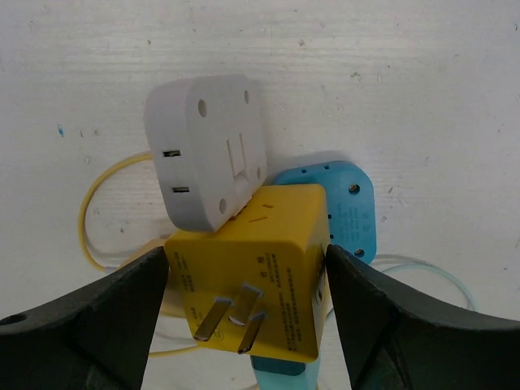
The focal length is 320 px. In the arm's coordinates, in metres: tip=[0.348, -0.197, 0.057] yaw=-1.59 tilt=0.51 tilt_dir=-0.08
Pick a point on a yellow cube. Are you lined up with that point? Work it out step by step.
Yellow cube: at (260, 259)
Spot straight below the gripper: (247, 249)
Offset right in the picture ≈ 0.005 m
Offset up in the picture ≈ 0.012 m, after correcting for the viewing angle (in raw pixels, the point is below the landing spot)
Picture right, in the arm's axes = (cos(yaw), sin(yaw)) = (cos(-1.59), sin(-1.59)) = (-0.019, -1.000)
Picture up, in the arm's axes = (-sin(yaw), cos(yaw)) = (1.000, -0.019)
Move = offset right × picture right + offset up × picture up = 0.005 × (-0.019, -1.000) + 0.012 × (1.000, -0.019) = (0.012, -0.005) m
New position = tip + move = (0.348, -0.197) + (0.012, -0.005) = (0.360, -0.202) m
Distance to move = √(0.012² + (-0.005)²) = 0.013 m
Lined up (within 0.02 m)? 0.013 < 0.02, so yes
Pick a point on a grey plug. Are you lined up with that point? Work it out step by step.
Grey plug: at (207, 151)
Spot straight below the gripper: (247, 249)
Offset right in the picture ≈ -0.013 m
Offset up in the picture ≈ 0.051 m
Picture right, in the arm's axes = (cos(yaw), sin(yaw)) = (cos(-1.59), sin(-1.59)) = (-0.019, -1.000)
Picture up, in the arm's axes = (-sin(yaw), cos(yaw)) = (1.000, -0.019)
Move = offset right × picture right + offset up × picture up = -0.013 × (-0.019, -1.000) + 0.051 × (1.000, -0.019) = (0.051, 0.012) m
New position = tip + move = (0.348, -0.197) + (0.051, 0.012) = (0.399, -0.185) m
Distance to move = √(0.051² + 0.012²) = 0.052 m
Lined up (within 0.02 m)? 0.052 ≥ 0.02, so no
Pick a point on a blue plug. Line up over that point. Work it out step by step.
Blue plug: at (345, 203)
Spot straight below the gripper: (247, 249)
Offset right in the picture ≈ 0.053 m
Offset up in the picture ≈ 0.013 m
Picture right, in the arm's axes = (cos(yaw), sin(yaw)) = (cos(-1.59), sin(-1.59)) = (-0.019, -1.000)
Picture up, in the arm's axes = (-sin(yaw), cos(yaw)) = (1.000, -0.019)
Move = offset right × picture right + offset up × picture up = 0.053 × (-0.019, -1.000) + 0.013 × (1.000, -0.019) = (0.012, -0.053) m
New position = tip + move = (0.348, -0.197) + (0.012, -0.053) = (0.360, -0.250) m
Distance to move = √(0.012² + (-0.053)²) = 0.054 m
Lined up already (within 0.02 m)? 0.054 ≥ 0.02, so no
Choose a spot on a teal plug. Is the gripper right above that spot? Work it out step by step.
Teal plug: at (285, 374)
Spot straight below the gripper: (247, 249)
Offset right in the picture ≈ 0.017 m
Offset up in the picture ≈ -0.049 m
Picture right, in the arm's axes = (cos(yaw), sin(yaw)) = (cos(-1.59), sin(-1.59)) = (-0.019, -1.000)
Picture up, in the arm's axes = (-sin(yaw), cos(yaw)) = (1.000, -0.019)
Move = offset right × picture right + offset up × picture up = 0.017 × (-0.019, -1.000) + (-0.049) × (1.000, -0.019) = (-0.049, -0.016) m
New position = tip + move = (0.348, -0.197) + (-0.049, -0.016) = (0.299, -0.213) m
Distance to move = √((-0.049)² + (-0.016)²) = 0.052 m
Lined up (within 0.02 m)? 0.052 ≥ 0.02, so no
